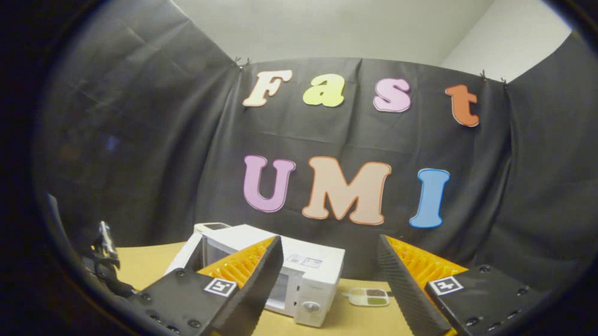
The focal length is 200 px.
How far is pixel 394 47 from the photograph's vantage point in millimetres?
1653

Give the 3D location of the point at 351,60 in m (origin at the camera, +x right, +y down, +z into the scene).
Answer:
(0.298, -0.764, 0.992)

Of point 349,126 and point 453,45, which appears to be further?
point 453,45

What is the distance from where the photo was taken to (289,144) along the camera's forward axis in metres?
0.955

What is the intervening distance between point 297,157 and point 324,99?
0.387 m

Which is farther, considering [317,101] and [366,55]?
[366,55]

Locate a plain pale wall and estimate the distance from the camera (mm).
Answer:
(331, 14), 1416 mm

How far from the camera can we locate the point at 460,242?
611mm

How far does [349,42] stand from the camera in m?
1.755

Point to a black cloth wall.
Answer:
[146,135]

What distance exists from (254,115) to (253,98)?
14.9 cm

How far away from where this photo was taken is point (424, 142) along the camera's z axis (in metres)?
0.761

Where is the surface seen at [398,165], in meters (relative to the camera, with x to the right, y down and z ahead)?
(0.448, -0.008, 0.788)

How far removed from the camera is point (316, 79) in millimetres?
1020

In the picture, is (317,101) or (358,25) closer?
(317,101)

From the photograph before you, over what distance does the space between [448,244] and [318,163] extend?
30.76 inches

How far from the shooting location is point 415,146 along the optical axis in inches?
30.58

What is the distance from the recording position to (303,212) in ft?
2.839

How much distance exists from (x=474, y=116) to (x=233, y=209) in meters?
1.391
